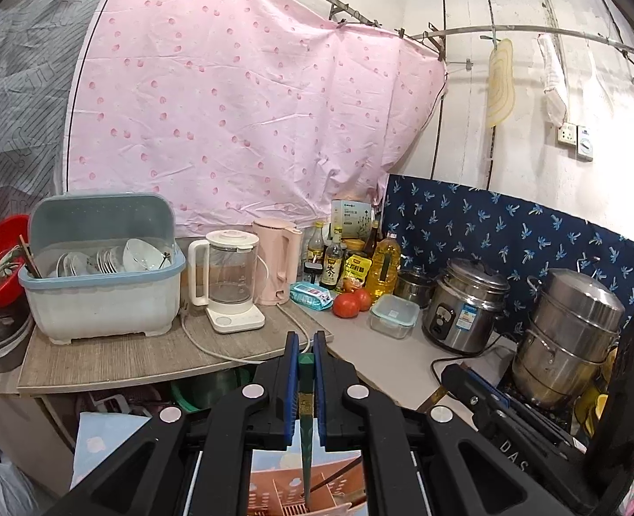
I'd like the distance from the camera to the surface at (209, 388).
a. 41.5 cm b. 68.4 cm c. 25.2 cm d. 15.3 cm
b
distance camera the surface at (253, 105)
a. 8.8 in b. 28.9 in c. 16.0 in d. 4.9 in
b
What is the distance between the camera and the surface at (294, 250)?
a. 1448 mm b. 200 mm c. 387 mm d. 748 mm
d
